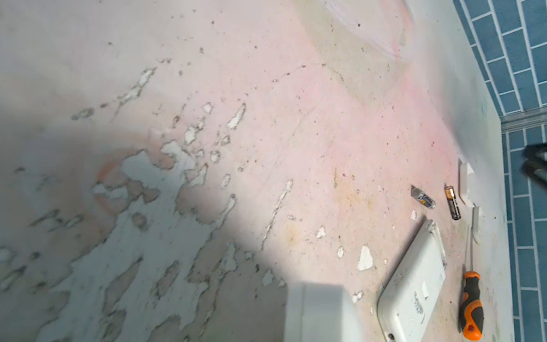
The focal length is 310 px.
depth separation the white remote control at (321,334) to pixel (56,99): 5 centimetres
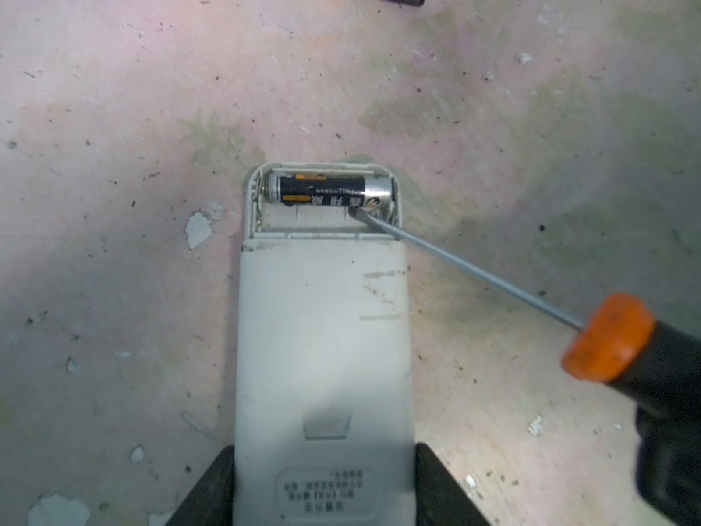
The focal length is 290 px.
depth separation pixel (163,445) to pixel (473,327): 2 centimetres
